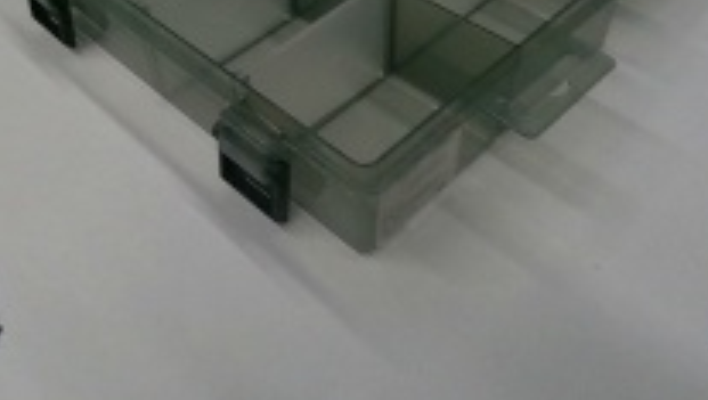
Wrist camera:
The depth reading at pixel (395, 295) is 8 inches.
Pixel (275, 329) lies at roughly 8 inches from the camera.
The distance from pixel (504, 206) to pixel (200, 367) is 4 inches.
